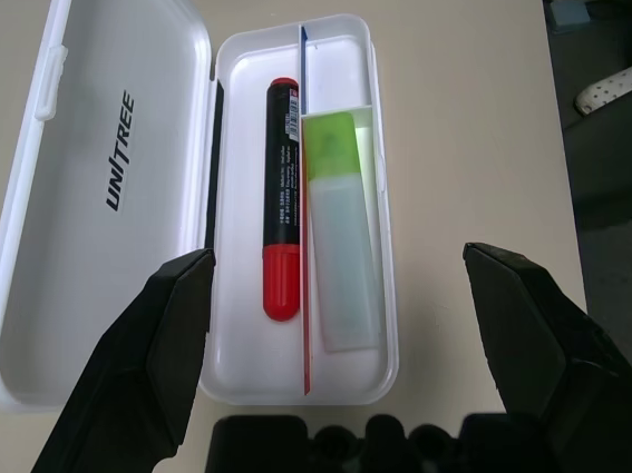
Question: how far away is the point at x=531, y=348 from the camera in this shot
Answer: 8.6 cm

Question: Give me the difference in range between the point at x=108, y=102 and the point at x=523, y=279, the first being farther.
Answer: 7.9 cm

Question: The point at x=545, y=210 or the point at x=2, y=264, farther from camera?
Answer: the point at x=545, y=210

Question: What is the distance between the camera and the point at x=612, y=390?
Answer: 6.9 cm

Question: Checking: how far is the point at x=302, y=366 from my camera right now?
Answer: 18.5 cm

